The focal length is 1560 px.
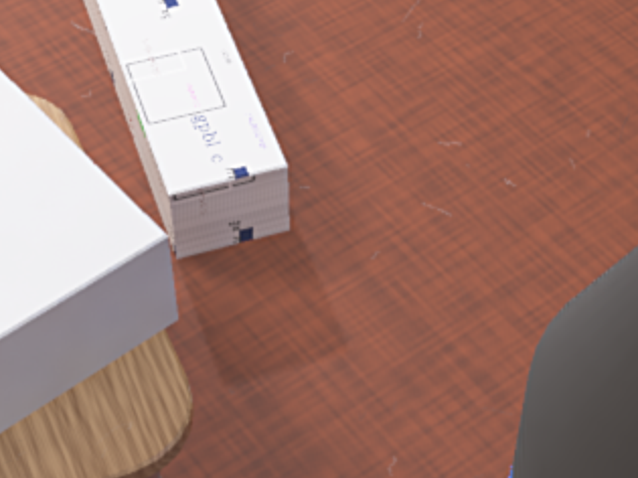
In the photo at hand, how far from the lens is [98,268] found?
1.369 ft

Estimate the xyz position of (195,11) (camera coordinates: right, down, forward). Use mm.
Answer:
(-47, -87, 599)

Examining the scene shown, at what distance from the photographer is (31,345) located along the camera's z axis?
41.4cm

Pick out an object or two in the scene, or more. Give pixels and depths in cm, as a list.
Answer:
- box (169,51): 58.5 cm

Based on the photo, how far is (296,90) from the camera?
623 millimetres

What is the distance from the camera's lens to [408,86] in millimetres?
625

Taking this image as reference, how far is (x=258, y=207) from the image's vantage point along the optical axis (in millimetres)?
561

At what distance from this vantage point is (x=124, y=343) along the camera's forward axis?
0.443 metres

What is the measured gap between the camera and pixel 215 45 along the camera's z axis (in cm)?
58.7

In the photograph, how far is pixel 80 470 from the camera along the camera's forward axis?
423mm
